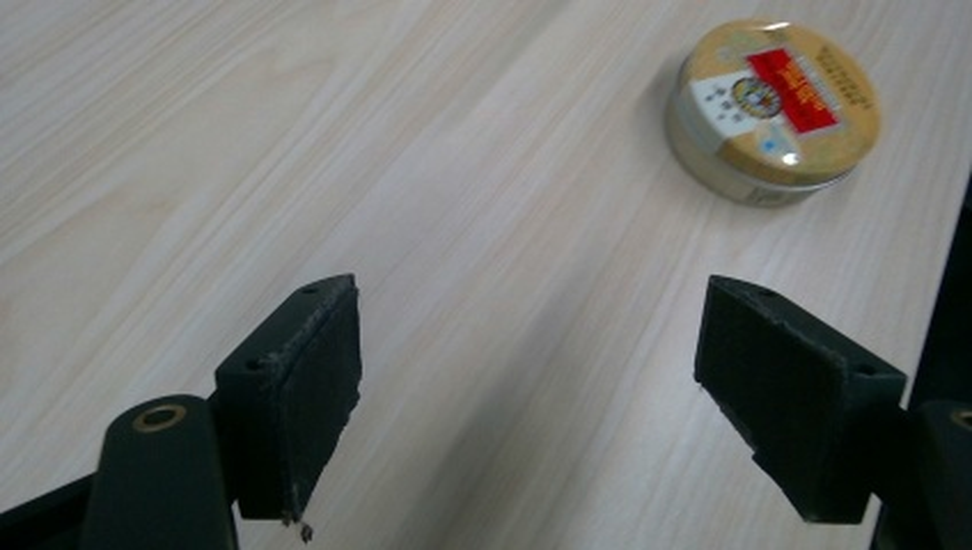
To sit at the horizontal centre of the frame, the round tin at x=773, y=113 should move left.
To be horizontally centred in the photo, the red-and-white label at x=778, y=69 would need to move left.
